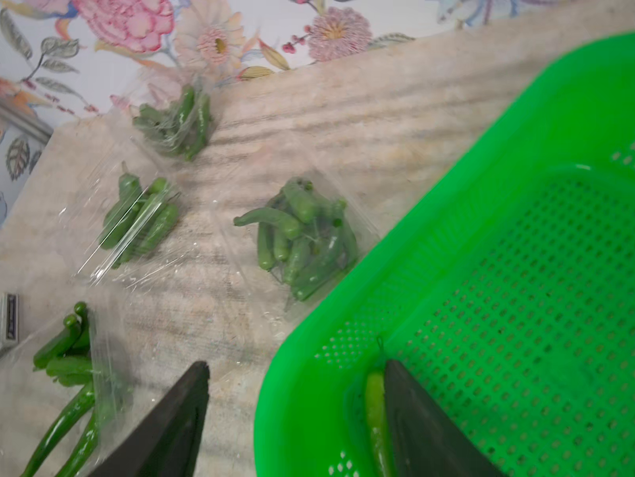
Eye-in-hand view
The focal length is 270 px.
<question>please estimate depth for the pepper near <374, 412>
Give it in mm.</question>
<answer>231 mm</answer>
<question>Is it the case that pixel <315, 208> is closer to the camera than pixel <509, 101>? Return a boolean.</question>
<answer>true</answer>
<question>Find out if pixel <393, 340> is farther than 200 mm from the camera
Return a boolean.</question>
<answer>true</answer>
<question>the depth at pixel <147, 125> (mm)?</question>
<answer>396 mm</answer>
